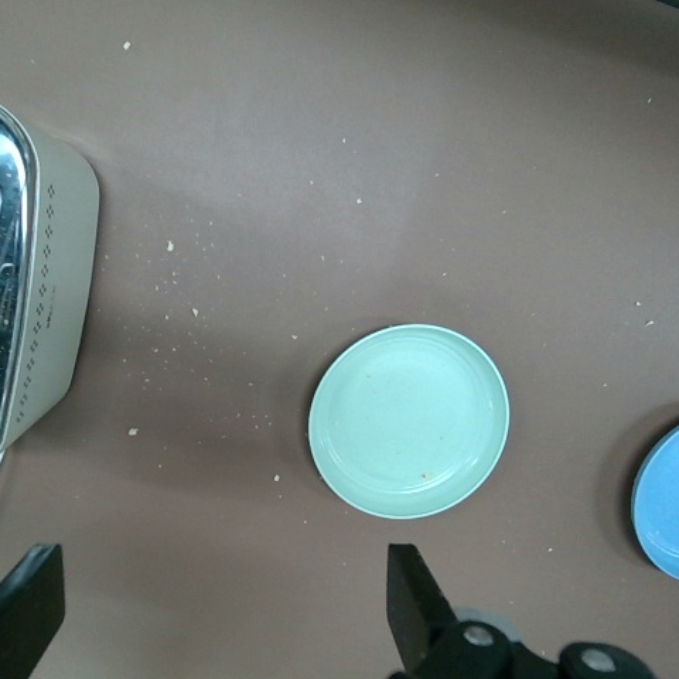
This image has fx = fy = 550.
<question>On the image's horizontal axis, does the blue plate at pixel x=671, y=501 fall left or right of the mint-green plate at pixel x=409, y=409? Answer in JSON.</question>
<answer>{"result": "right"}</answer>
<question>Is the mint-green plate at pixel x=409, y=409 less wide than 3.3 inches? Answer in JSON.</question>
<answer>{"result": false}</answer>
